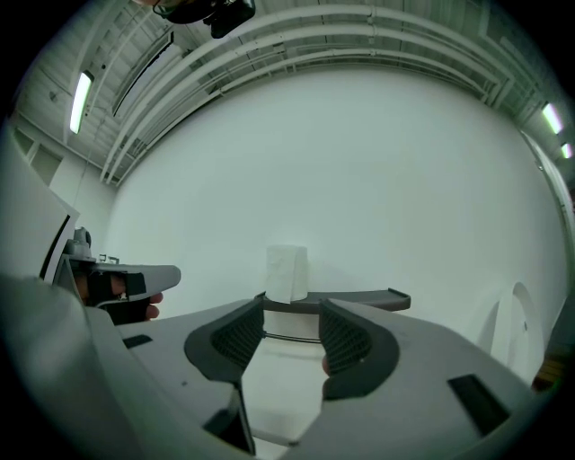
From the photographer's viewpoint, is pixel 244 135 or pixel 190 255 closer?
pixel 190 255

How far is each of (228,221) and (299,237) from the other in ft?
0.824

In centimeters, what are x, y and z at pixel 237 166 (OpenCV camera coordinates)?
(-21.2, -26.5, 50.6)

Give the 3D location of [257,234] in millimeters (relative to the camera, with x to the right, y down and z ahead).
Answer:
(-94, 12, 393)

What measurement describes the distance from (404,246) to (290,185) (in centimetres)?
36.7

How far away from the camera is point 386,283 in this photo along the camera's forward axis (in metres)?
0.272

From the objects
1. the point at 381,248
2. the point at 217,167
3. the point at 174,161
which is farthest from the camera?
the point at 174,161

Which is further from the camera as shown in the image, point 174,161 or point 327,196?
point 174,161

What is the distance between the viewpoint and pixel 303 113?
0.517m

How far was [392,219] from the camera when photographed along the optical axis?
30.9 cm

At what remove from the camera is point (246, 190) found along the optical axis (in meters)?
0.454

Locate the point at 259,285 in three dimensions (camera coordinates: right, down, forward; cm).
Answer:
(-8.2, 14.8, 35.0)

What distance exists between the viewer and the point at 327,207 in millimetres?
363

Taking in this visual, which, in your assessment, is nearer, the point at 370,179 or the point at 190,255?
the point at 370,179

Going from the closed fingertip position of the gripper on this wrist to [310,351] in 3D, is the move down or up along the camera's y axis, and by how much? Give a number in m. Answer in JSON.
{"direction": "down", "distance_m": 0.248}

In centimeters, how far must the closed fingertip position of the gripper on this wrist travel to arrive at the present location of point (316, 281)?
23.4

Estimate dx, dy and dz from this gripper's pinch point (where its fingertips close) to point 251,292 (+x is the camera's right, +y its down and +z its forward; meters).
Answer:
(-0.099, 0.118, 0.243)

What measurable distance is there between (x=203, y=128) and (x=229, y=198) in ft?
2.718

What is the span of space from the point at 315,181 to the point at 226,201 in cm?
32.0

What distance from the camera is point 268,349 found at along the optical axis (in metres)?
0.292

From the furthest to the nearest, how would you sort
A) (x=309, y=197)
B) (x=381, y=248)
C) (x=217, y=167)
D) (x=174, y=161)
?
(x=174, y=161) > (x=217, y=167) > (x=309, y=197) > (x=381, y=248)

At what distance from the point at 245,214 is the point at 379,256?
40.4 centimetres

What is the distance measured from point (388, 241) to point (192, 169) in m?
0.921

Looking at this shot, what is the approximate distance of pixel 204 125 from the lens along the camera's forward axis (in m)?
0.793

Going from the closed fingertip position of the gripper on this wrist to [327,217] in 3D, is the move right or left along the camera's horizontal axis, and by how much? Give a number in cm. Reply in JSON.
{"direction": "right", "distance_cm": 11.0}

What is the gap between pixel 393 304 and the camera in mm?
186

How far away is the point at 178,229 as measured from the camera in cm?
50.9
